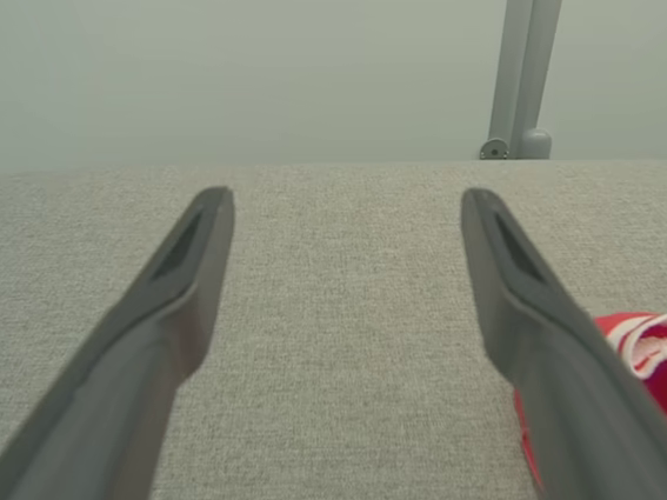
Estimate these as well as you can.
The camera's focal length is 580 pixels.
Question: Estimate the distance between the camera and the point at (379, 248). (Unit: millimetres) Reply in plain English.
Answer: Close to 320 mm.

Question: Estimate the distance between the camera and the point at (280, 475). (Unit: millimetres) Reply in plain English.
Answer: Close to 215 mm.

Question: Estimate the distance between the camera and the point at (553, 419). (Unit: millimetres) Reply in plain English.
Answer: Close to 73 mm.

